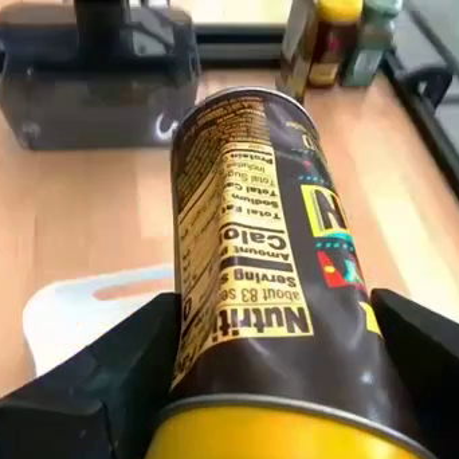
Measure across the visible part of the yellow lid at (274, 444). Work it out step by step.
Physical size ≈ 3.8 cm
Edge pixels: (150, 444), (396, 444)
Size in pixels = 396 − 150 = 246 px
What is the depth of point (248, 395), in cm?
6.4
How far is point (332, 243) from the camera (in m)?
0.092
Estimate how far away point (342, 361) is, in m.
0.070
